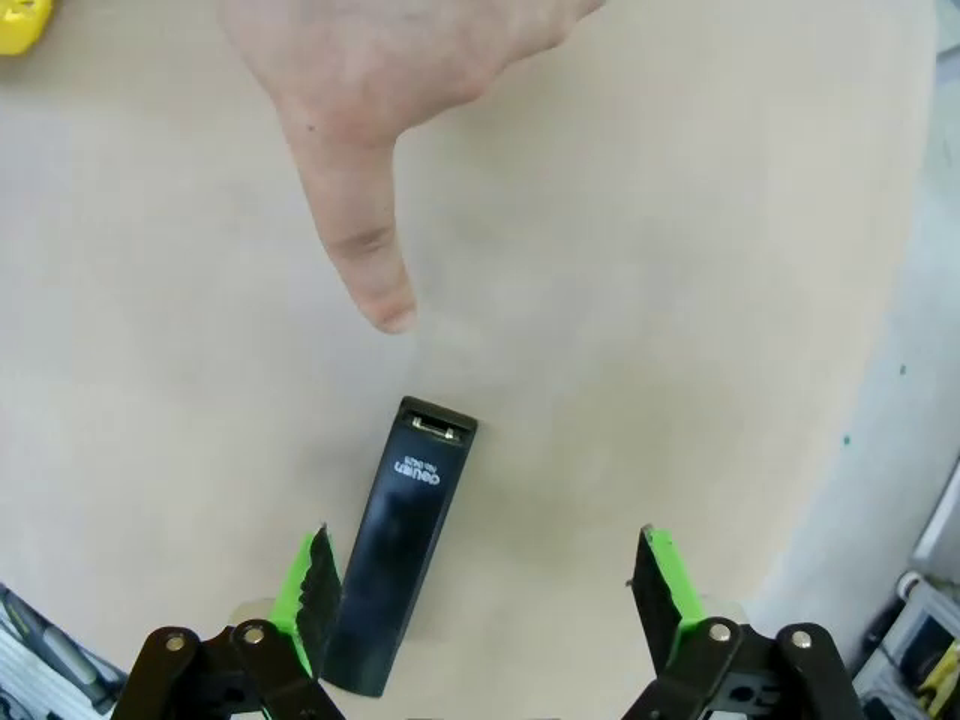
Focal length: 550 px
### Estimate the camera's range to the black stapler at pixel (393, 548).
About 18.8 centimetres.

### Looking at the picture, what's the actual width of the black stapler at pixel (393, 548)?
2.7 centimetres

